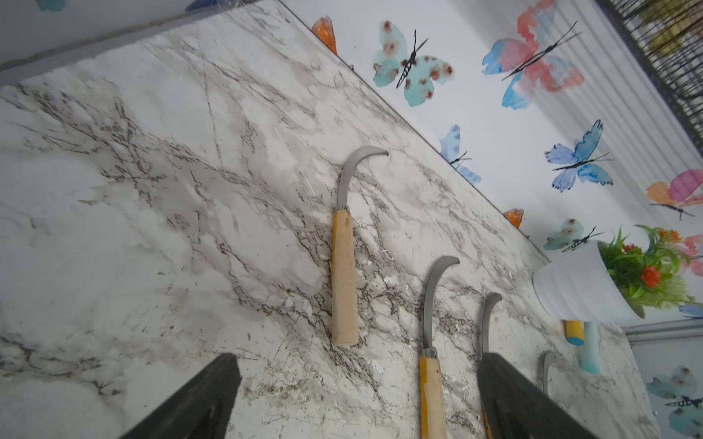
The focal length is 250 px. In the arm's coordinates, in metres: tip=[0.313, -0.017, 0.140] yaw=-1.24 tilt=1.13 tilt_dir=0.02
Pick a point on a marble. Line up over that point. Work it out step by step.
Marble: at (177, 147)
Going straight down, the gripper lands at: (262, 378)
Gap right in the image ~ -0.110 m
Gap up in the image ~ 0.167 m
Image right, in the arm's axes = (cos(yaw), sin(yaw)) = (cos(-1.24), sin(-1.24)) = (0.325, -0.946)
Image up, in the arm's axes = (-sin(yaw), cos(yaw)) = (0.946, 0.325)
Move = gap right * image right + gap up * image up = -0.110 * (0.325, -0.946) + 0.167 * (0.946, 0.325) = (0.122, 0.158) m
New position = tip + move = (0.313, -0.017) + (0.122, 0.158) = (0.435, 0.141) m
Distance to move = sqrt(0.122**2 + 0.158**2) = 0.200 m
Already lined up (within 0.02 m)? 0.200 >= 0.02, so no
